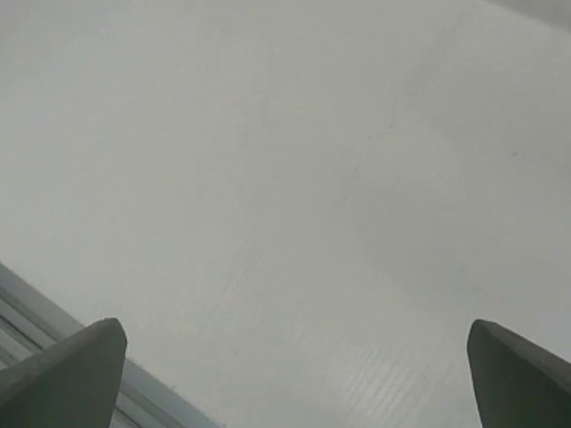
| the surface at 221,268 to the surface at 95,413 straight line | 29.3 cm |
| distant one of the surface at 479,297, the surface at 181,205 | the surface at 181,205 |
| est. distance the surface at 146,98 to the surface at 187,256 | 14.1 cm |
